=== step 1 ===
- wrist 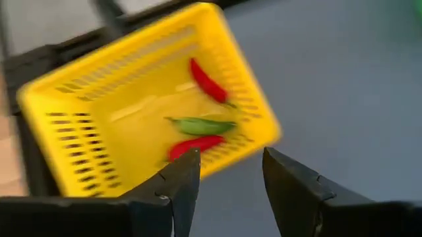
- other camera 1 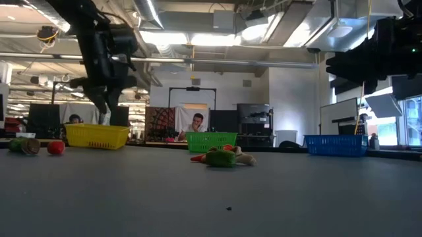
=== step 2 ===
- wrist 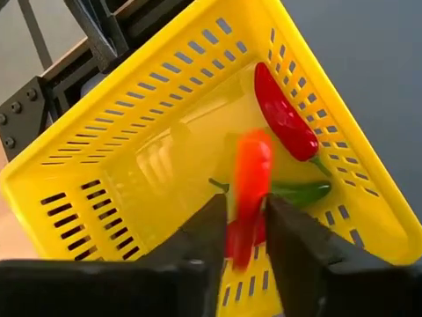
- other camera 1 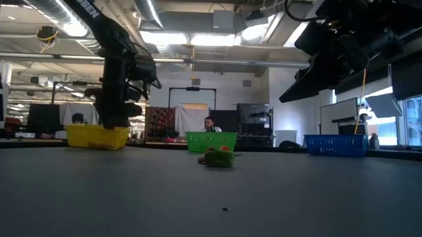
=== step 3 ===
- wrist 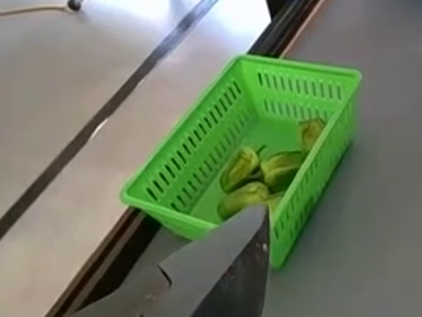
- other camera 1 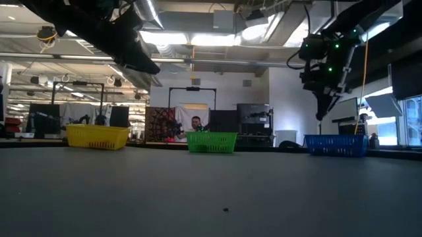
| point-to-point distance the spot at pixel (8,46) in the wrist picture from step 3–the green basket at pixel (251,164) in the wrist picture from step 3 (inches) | 108 |
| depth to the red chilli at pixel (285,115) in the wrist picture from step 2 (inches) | 5 |
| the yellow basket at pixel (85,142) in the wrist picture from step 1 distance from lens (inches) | 7 |
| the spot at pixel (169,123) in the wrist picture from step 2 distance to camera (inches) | 7 |
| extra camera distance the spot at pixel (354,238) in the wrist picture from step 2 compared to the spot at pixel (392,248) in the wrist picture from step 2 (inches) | 1 |
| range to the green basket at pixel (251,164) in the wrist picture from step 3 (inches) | 15 |
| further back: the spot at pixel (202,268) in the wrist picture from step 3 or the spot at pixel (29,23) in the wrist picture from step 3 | spot at pixel (29,23) in the wrist picture from step 3 |
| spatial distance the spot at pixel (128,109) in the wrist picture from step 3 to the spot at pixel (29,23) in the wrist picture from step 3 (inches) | 48 |
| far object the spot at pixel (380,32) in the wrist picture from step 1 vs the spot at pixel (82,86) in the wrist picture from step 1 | spot at pixel (380,32) in the wrist picture from step 1 |
